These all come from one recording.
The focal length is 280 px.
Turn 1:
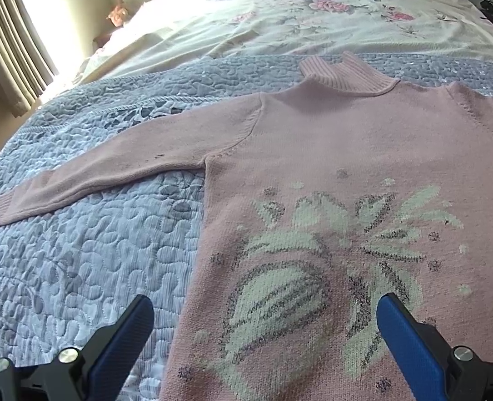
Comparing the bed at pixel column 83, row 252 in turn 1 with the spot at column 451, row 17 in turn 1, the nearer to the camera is the bed at pixel column 83, row 252 in turn 1.
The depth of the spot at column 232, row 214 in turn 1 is 27.9cm.
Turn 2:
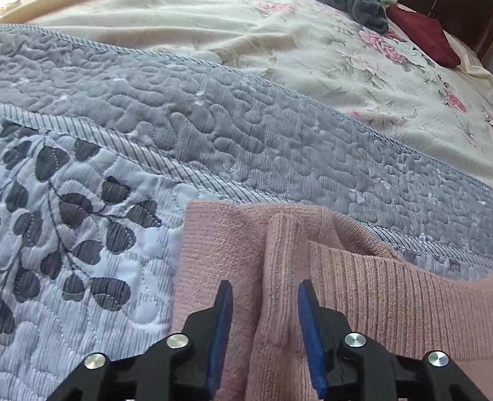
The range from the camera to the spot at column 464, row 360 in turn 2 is 14.4cm.
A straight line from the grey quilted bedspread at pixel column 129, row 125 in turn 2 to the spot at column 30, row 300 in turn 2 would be 14.6cm long.
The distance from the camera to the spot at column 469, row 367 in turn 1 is 4.7cm.
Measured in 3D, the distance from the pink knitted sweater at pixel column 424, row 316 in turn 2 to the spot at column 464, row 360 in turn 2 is 6.5cm.
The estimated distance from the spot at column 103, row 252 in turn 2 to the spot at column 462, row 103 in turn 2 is 86.0cm.
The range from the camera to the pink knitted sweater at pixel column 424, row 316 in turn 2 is 15.9cm.
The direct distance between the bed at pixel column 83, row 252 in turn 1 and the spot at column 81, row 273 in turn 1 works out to 2.7cm.
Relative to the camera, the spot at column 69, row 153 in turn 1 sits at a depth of 45.3cm.
